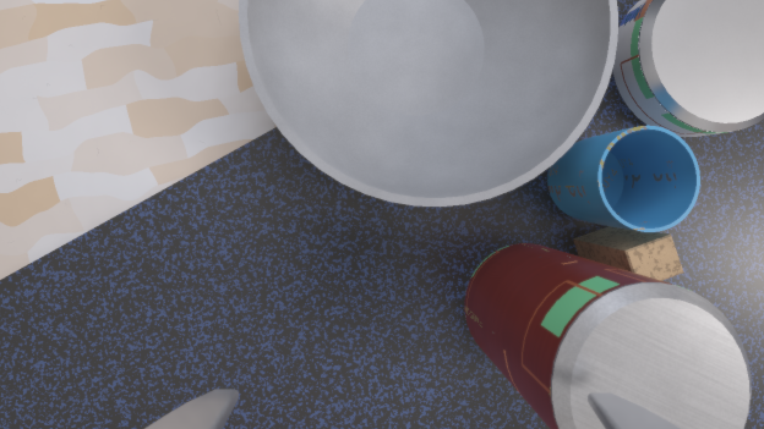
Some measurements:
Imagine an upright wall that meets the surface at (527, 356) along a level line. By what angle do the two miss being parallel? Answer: 0 deg
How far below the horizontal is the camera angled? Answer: 85 deg
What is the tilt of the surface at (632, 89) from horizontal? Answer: 90 deg
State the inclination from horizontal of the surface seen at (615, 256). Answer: 90 deg
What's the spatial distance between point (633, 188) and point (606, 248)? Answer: 1.8 in
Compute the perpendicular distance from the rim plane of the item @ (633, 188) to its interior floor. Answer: 2.2 in
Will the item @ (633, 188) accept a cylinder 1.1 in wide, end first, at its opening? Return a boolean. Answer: true
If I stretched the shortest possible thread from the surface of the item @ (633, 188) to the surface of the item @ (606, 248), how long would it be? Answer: 0.2 in
